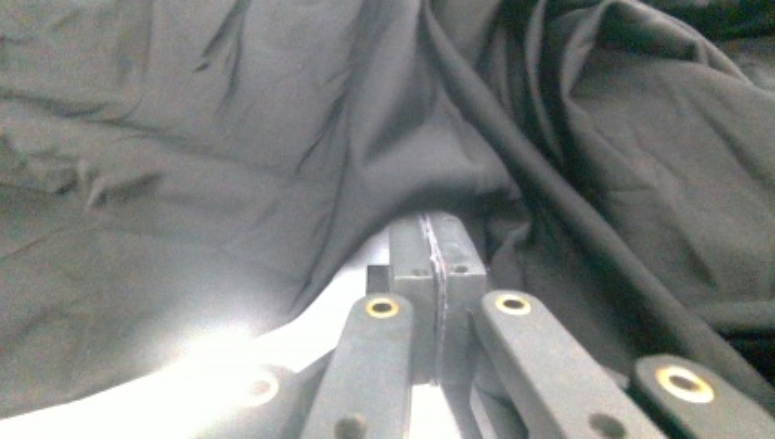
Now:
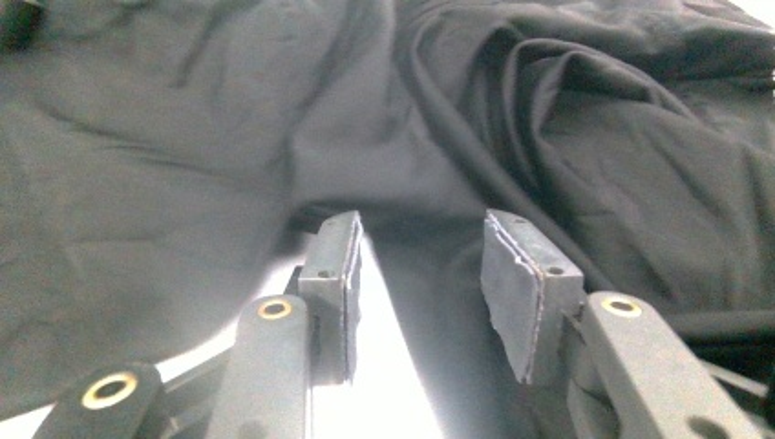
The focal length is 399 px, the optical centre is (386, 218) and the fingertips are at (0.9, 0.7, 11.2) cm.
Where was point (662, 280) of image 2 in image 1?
[704, 264]
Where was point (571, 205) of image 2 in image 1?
[603, 179]
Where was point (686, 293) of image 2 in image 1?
[730, 278]
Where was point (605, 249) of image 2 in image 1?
[642, 229]
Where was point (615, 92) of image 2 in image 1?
[657, 49]
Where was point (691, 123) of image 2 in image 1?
[744, 85]
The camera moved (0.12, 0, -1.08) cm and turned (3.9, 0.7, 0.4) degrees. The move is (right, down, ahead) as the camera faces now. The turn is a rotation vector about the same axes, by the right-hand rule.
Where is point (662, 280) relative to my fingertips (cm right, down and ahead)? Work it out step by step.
In image 1: (704, 264)
Lens distortion: small
Without the rotation = (704, 264) rotated by (-3.9, -0.7, -0.4) degrees = (700, 289)
Disparity in x = 700 - 662 = 38 px
Pixels from centre = 700 - 386 = 314 px
Depth = (focal length * move right - pixels from centre * move ahead) / disparity = (399 * 0.12 - 314 * (-1.08)) / 38 = (47.88 - (-339.12)) / 38 = 387 / 38 = 10.2 cm
Right of the camera = (x - centre x) * depth / focal length = (662 - 386) * 10.2 / 399 = 7.1 cm
Down from the camera = (y - centre y) * depth / focal length = (280 - 218) * 10.2 / 399 = 1.6 cm
From the fingertips = (right, down, depth) - fingertips = (7.1, 1.6, 10.2) - (0.9, 0.7, 11.2) = (6.2, 0.9, -1.0) cm
Would closing now pinch that exact spot? no
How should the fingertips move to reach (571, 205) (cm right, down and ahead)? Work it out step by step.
In image 1: (603, 179)
Lens distortion: small
Without the rotation = (603, 179) rotated by (-3.9, -0.7, -0.4) degrees = (596, 205)
Disparity in x = 596 - 571 = 25 px
Pixels from centre = 596 - 386 = 210 px
Depth = (focal length * move right - pixels from centre * move ahead) / disparity = (399 * 0.12 - 210 * (-1.08)) / 25 = (47.88 - (-226.8)) / 25 = 274.68 / 25 = 11.0 cm
Right of the camera = (x - centre x) * depth / focal length = (571 - 386) * 11.0 / 399 = 5.1 cm
Down from the camera = (y - centre y) * depth / focal length = (205 - 218) * 11.0 / 399 = -0.4 cm
From the fingertips = (right, down, depth) - fingertips = (5.1, -0.4, 11.0) - (0.9, 0.7, 11.2) = (4.2, -1.1, -0.2) cm
Would closing now pinch that exact spot? maybe
